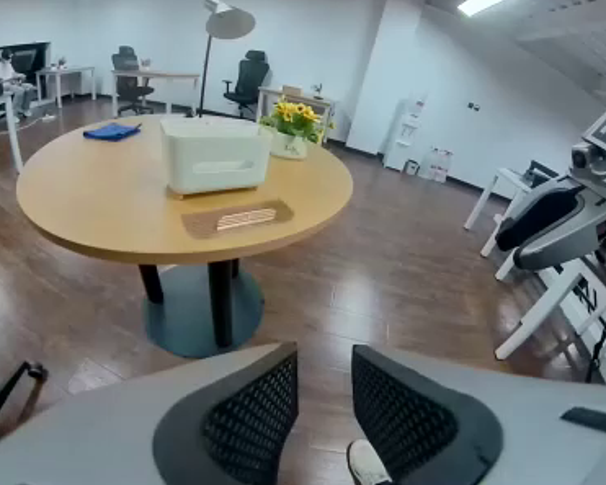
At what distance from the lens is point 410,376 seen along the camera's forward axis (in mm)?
77

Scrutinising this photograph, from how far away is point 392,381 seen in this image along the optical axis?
0.262ft

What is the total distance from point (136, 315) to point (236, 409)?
1265 millimetres

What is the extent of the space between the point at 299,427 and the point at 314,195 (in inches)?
32.16

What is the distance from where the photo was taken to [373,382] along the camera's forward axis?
0.094 meters

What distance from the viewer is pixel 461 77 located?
9.774ft

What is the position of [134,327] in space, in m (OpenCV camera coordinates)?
(-0.750, 0.389, 0.994)

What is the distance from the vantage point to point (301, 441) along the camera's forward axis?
2.499 ft

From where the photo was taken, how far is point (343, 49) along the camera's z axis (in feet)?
10.618

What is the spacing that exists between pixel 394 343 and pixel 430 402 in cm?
123.9

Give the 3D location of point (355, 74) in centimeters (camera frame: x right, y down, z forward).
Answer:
(80.7, -272.7, 339.8)

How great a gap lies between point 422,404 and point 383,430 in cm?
3.6

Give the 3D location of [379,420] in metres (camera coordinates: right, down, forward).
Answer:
(0.030, 0.075, 0.089)

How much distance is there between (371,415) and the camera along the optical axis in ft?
0.314

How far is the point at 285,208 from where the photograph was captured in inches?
23.41

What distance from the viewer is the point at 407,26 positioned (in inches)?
109.65
